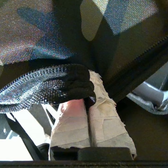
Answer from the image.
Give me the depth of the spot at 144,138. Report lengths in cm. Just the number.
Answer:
42.2
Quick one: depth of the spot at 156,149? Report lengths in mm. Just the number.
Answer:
407
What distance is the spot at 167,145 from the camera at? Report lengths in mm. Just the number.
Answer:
417
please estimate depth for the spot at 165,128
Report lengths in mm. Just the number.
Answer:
443
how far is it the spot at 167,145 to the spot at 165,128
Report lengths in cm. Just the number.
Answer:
4.5
